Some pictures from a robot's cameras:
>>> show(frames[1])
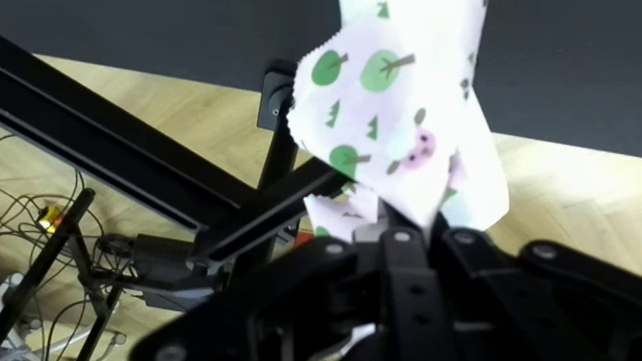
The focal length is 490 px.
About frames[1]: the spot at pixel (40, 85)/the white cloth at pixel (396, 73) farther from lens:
the spot at pixel (40, 85)
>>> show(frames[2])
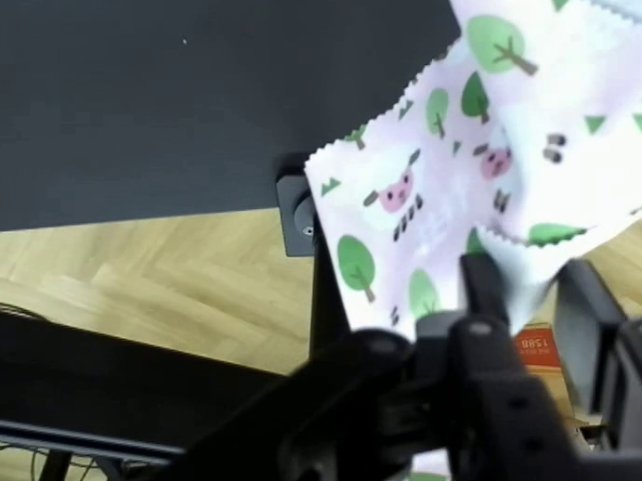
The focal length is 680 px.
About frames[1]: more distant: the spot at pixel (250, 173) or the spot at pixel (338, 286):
the spot at pixel (250, 173)
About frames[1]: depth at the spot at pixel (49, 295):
237 cm
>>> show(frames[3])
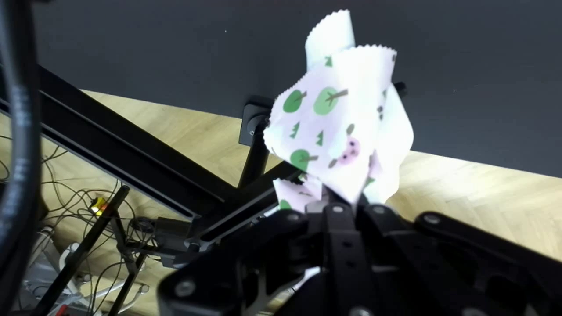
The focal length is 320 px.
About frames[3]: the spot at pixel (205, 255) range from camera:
10 cm
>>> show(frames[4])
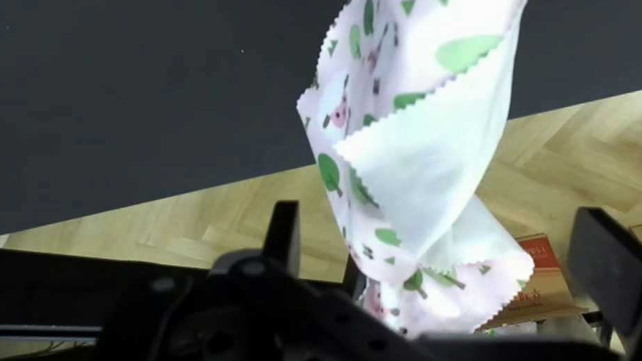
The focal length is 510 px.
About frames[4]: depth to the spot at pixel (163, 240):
176 cm
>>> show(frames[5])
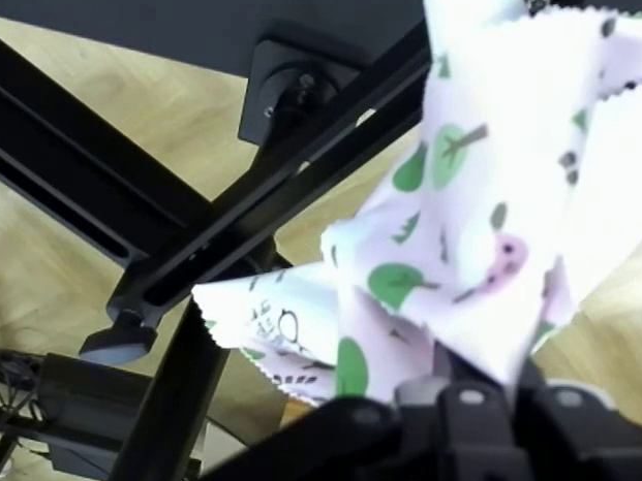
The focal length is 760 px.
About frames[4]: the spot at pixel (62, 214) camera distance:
52 cm
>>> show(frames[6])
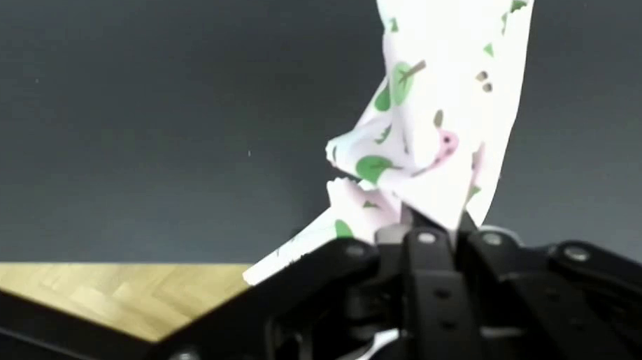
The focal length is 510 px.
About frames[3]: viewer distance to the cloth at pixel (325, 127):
16 cm
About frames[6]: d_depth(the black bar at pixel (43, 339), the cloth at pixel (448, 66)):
17 cm
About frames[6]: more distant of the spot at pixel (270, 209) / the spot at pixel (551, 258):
the spot at pixel (270, 209)
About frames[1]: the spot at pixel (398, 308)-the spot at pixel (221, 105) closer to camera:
the spot at pixel (398, 308)
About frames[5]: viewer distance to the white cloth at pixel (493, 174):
15 cm
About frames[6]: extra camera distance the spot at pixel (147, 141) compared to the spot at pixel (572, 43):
6 cm
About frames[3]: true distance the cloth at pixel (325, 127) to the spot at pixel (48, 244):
264 cm
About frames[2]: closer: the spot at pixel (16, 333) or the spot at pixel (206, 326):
the spot at pixel (16, 333)
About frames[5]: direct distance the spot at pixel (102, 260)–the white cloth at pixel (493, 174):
172 cm
